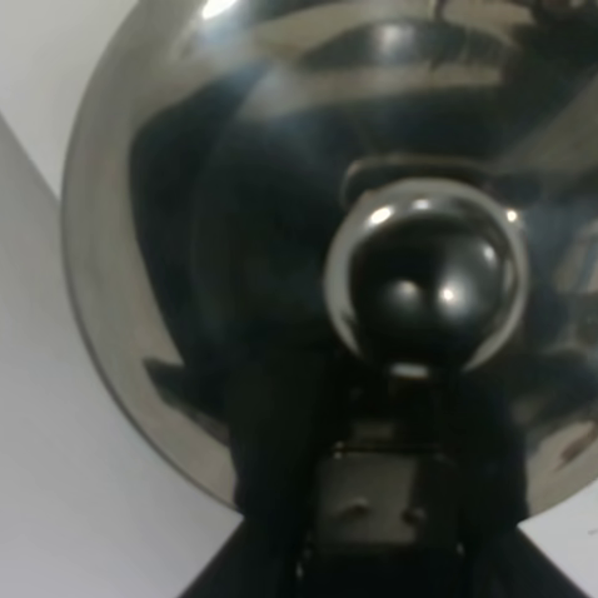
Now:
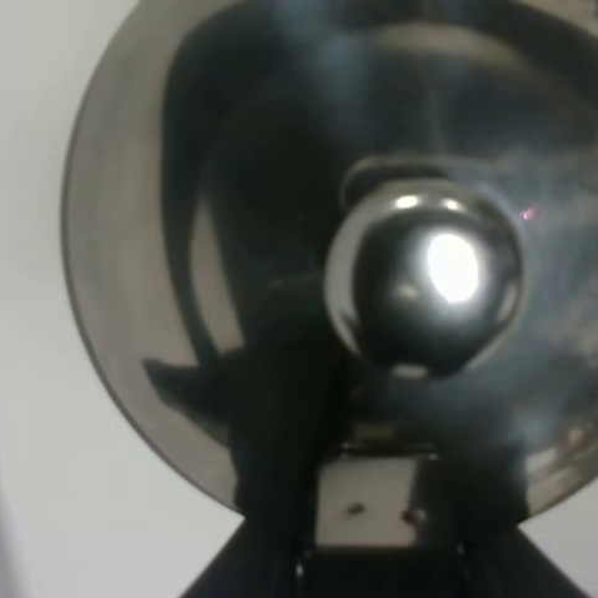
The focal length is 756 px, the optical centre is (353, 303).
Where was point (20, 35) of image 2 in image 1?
out of view
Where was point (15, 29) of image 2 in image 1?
out of view
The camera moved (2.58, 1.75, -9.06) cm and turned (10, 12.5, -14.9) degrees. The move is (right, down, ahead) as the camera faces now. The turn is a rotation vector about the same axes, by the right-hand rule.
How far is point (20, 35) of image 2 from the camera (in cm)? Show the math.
Same point in image 1: out of view, so can't triangulate
Depth by eye ≈ 36.0 cm
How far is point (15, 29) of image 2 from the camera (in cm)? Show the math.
Same point in image 1: out of view, so can't triangulate
Depth by eye ≈ 36.0 cm
